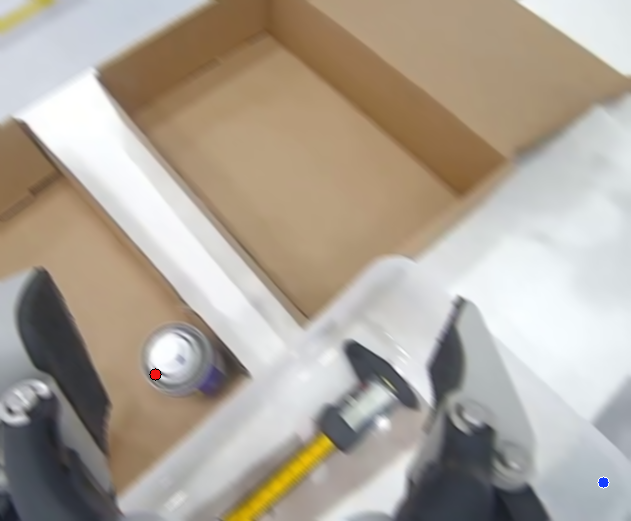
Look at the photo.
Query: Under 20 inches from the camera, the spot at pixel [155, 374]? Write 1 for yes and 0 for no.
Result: 1
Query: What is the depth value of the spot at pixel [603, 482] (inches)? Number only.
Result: 9.4
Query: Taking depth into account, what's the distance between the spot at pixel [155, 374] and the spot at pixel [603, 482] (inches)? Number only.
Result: 10.8
